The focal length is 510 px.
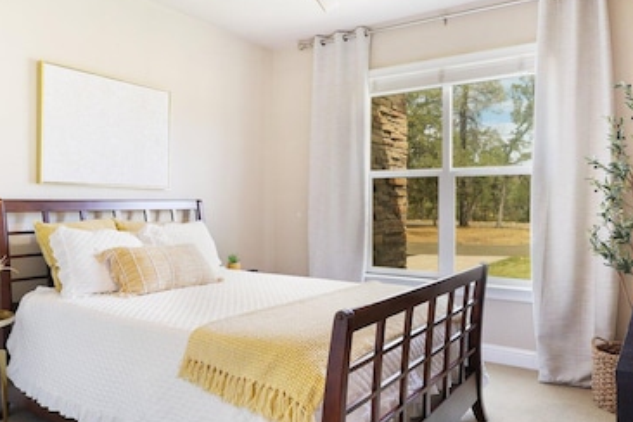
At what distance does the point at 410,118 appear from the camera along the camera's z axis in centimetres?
442

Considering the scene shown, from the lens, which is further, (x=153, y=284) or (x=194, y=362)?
(x=153, y=284)

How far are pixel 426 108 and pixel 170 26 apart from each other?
7.14ft

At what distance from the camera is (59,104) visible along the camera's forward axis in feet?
10.4

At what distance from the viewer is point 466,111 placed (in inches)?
163

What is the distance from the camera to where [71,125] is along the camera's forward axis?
3250mm

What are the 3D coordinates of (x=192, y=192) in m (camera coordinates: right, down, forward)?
(-1.03, -0.15, 4.19)

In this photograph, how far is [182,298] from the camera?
103 inches

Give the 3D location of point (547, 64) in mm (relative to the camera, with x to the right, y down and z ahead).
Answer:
(1587, -1011, 3581)

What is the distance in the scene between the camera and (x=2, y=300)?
283cm

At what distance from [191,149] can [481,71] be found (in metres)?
2.37

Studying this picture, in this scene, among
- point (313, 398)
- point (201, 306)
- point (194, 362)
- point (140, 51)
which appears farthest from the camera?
point (140, 51)

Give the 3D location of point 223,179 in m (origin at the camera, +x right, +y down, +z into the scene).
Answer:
(-0.82, -0.29, 4.51)

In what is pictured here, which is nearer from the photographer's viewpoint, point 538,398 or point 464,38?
point 538,398

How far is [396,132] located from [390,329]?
270 cm

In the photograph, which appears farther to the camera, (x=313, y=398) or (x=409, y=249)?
(x=409, y=249)

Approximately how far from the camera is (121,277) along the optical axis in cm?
272

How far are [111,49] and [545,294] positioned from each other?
346cm

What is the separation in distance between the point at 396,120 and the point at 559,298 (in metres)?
1.93

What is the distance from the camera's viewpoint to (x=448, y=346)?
2446 mm

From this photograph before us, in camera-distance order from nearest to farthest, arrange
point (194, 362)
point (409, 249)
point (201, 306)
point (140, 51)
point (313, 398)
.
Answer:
1. point (313, 398)
2. point (194, 362)
3. point (201, 306)
4. point (140, 51)
5. point (409, 249)

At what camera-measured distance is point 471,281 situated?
2.59 meters

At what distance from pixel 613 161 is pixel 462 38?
144cm
